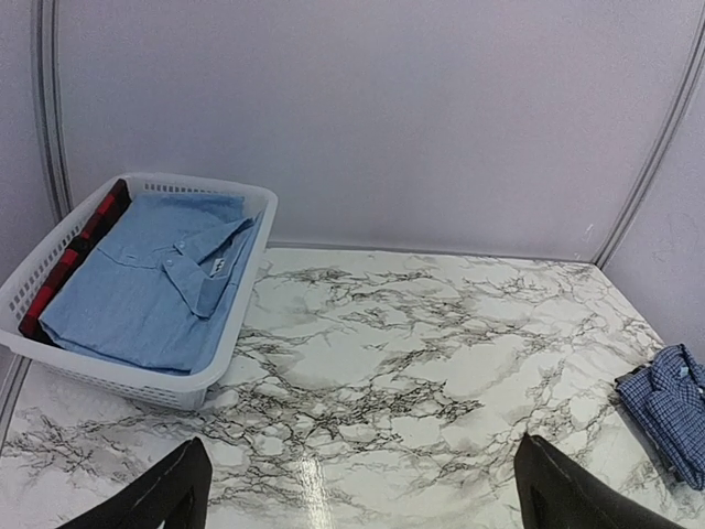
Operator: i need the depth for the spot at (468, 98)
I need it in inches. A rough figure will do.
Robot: around 21 inches
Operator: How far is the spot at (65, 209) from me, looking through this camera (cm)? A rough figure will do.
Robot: around 47 centimeters
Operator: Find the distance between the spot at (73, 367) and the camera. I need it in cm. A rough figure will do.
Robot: around 23 centimeters
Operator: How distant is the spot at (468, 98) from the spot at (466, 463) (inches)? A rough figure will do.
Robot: around 20 inches
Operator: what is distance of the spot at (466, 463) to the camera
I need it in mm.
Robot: around 353 millimeters
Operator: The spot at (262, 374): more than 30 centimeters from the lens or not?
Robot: yes
